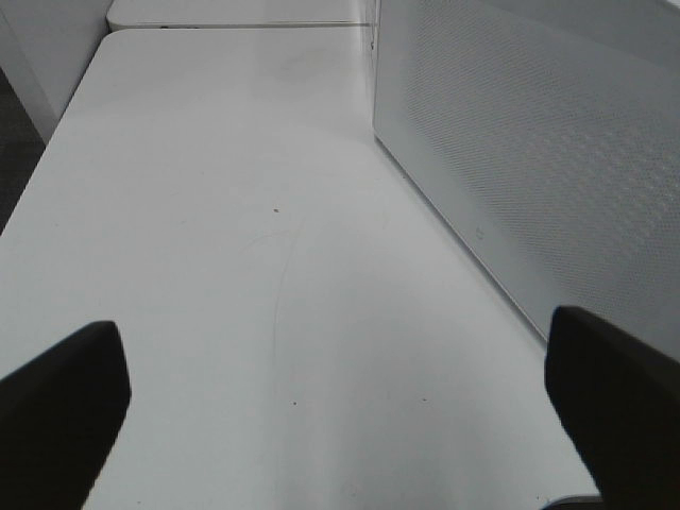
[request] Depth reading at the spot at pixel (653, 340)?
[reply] The spot at pixel (653, 340) sits about 289 millimeters away.
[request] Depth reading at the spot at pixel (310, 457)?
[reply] The spot at pixel (310, 457) sits about 341 millimeters away.
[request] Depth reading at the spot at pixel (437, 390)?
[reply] The spot at pixel (437, 390) sits about 369 millimeters away.
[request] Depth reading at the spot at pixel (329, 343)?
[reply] The spot at pixel (329, 343) sits about 394 millimeters away.
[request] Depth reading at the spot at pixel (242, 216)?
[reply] The spot at pixel (242, 216) sits about 479 millimeters away.
